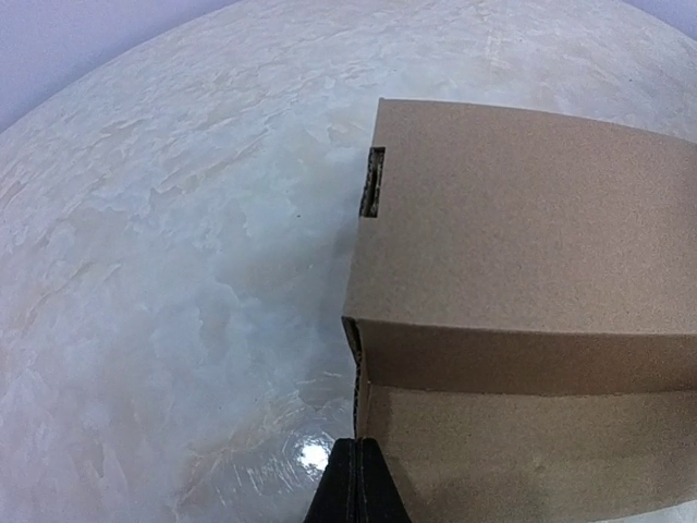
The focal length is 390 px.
Question: Tell me the distance from the camera to point (468,21). (Unit: centimeters)
Answer: 29.8 centimetres

Question: Tell me the distance from the camera to point (46,351). (Unit: centimeters)
Answer: 14.9 centimetres

Question: Tell me the distance from the camera to point (555,241). (Unit: centimeters)
Answer: 9.5 centimetres

Question: Tell me the distance from the camera to point (313,488). (Unit: centimeters)
Answer: 11.2 centimetres

Question: Tell me the distance from the camera to point (245,208). (Unit: centimeters)
Answer: 18.5 centimetres

